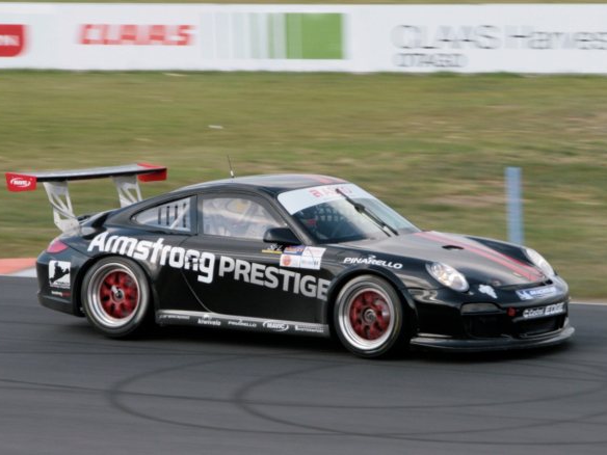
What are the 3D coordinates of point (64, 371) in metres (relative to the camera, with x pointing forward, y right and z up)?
(16.67, -1.56, -0.94)

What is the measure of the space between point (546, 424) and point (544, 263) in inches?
184

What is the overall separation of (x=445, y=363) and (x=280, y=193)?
205 cm

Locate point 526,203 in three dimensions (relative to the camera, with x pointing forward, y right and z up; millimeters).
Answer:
(33010, 2883, 316)

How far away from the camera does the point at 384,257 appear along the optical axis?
1675 cm

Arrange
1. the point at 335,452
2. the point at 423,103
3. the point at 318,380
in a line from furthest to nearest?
the point at 423,103
the point at 318,380
the point at 335,452

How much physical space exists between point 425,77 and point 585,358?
33.8m

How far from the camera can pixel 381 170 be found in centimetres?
3688

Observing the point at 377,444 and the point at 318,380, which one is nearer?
the point at 377,444

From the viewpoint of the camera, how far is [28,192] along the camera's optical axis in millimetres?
35769

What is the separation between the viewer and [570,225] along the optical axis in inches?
1180

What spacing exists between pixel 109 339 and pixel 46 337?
57cm

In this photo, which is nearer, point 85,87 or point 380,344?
point 380,344

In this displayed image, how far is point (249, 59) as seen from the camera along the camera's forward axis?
52.6 m

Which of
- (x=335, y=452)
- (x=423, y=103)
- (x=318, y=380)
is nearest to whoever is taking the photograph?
(x=335, y=452)

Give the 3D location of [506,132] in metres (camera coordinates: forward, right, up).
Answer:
(42.04, 3.35, 1.57)

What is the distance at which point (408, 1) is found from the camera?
67.3 m

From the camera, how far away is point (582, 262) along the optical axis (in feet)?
84.9

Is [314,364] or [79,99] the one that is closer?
[314,364]

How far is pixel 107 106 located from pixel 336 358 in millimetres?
31985

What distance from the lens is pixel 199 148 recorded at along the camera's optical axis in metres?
41.5

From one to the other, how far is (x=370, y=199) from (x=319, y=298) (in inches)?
82.9

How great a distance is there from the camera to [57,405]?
14784 mm
